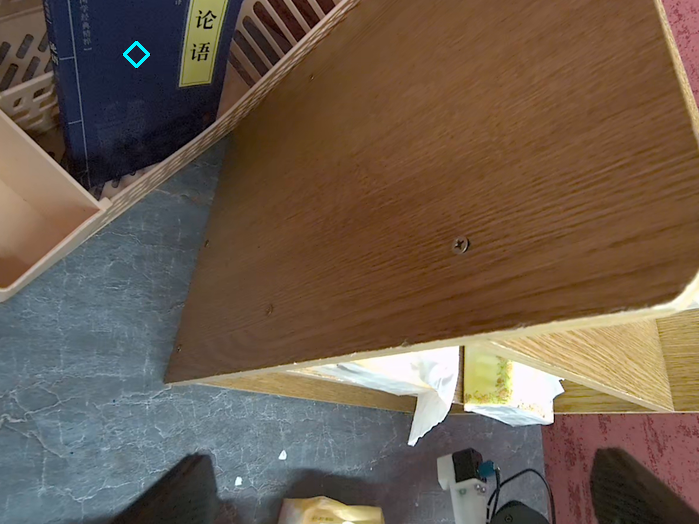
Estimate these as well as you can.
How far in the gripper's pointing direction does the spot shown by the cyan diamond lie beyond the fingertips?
10.2 in.

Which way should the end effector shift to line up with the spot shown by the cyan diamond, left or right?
Left.

